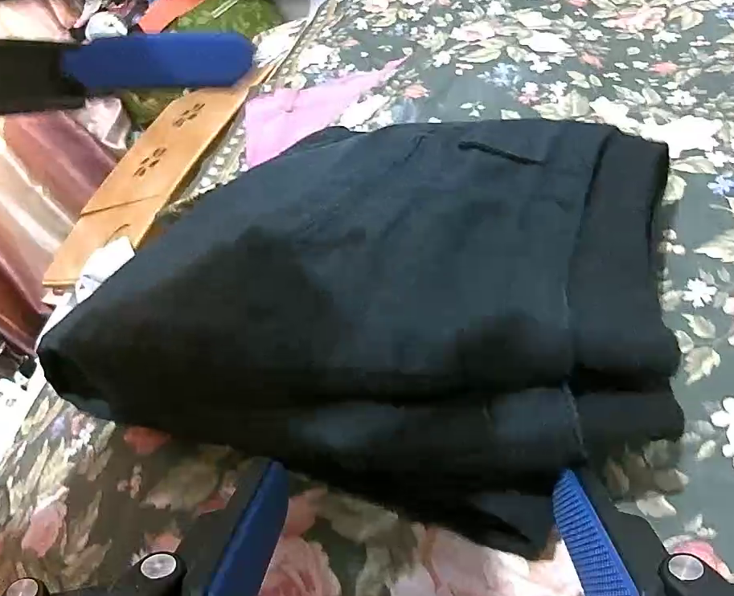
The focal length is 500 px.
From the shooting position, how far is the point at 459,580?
0.110 m

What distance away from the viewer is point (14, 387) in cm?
76.3

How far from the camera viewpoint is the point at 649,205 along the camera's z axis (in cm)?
17.9

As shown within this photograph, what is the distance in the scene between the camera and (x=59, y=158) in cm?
150.6

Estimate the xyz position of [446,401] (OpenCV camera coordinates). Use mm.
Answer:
(21, 27, 127)

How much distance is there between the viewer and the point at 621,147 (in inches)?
7.88

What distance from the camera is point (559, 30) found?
1.298ft

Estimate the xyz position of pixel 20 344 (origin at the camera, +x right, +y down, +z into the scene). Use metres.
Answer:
(-1.288, 0.130, 1.505)

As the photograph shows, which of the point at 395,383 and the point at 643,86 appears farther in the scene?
the point at 643,86

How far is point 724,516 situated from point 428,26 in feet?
2.198

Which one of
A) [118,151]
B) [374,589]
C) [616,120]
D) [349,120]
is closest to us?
[374,589]

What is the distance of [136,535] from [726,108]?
1.275 feet

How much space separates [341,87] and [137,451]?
20.98 inches

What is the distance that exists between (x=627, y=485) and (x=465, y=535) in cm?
5.3

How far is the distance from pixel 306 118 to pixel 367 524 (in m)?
0.518

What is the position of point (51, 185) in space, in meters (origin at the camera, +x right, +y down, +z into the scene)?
(-1.132, -0.427, 1.485)

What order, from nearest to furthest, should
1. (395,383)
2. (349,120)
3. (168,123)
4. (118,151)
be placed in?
(395,383)
(349,120)
(168,123)
(118,151)

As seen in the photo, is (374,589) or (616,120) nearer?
(374,589)

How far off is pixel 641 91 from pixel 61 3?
7.033 feet

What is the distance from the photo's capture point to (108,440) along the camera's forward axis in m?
0.183

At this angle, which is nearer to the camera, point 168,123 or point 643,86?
point 643,86

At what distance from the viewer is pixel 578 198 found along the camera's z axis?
183mm

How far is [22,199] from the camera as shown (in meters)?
1.406
